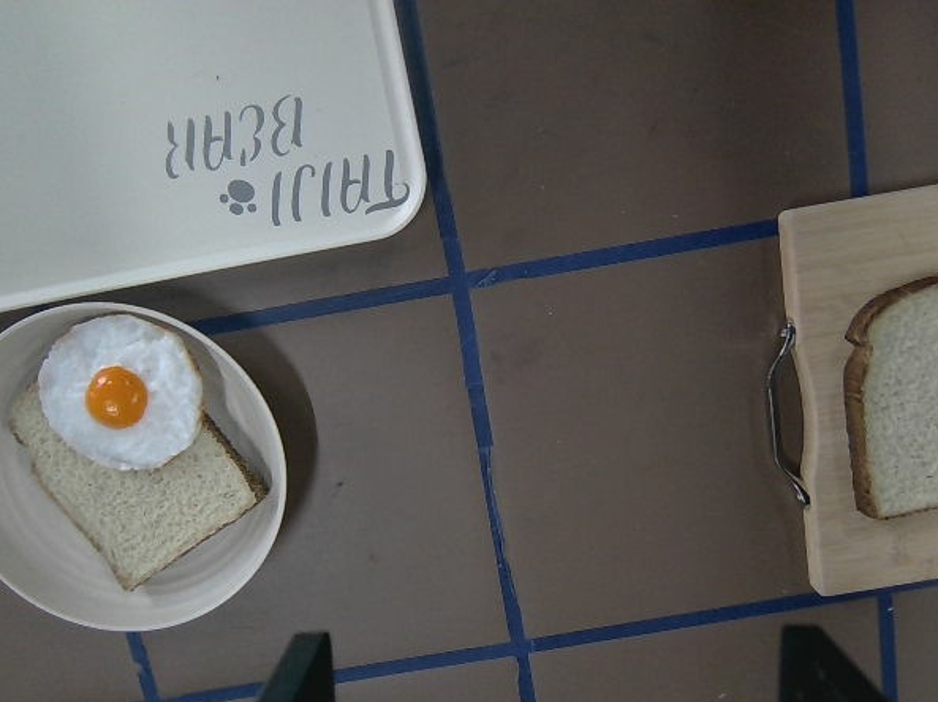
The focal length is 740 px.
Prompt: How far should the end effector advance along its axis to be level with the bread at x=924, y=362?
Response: 10 inches along the approach axis.

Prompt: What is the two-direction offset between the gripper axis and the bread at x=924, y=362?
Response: 9 inches right and 2 inches up, then it's aligned.

